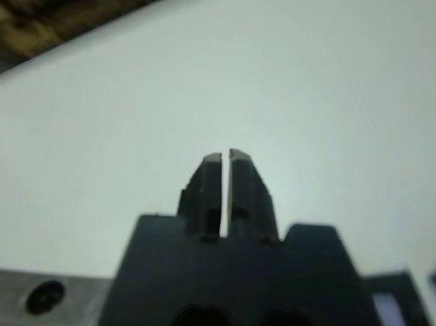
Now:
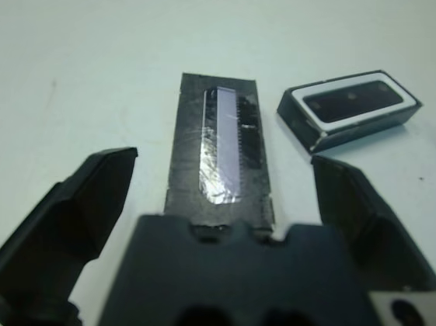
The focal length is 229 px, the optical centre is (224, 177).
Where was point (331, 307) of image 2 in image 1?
on the gripper
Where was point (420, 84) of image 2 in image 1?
out of view
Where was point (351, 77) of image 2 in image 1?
out of view
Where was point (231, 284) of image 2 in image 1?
on the gripper
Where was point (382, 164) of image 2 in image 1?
out of view
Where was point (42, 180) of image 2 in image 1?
out of view
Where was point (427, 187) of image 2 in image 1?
out of view
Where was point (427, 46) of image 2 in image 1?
out of view
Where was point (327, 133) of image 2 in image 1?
out of view
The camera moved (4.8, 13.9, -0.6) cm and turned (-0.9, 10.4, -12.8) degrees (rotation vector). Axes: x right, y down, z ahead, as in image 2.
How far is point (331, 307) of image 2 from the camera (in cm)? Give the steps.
In image 1: it moves with the camera, so can't triangulate
Depth: about 4.2 cm
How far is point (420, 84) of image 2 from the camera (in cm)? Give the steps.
In image 1: out of view, so can't triangulate
Depth: about 24.2 cm
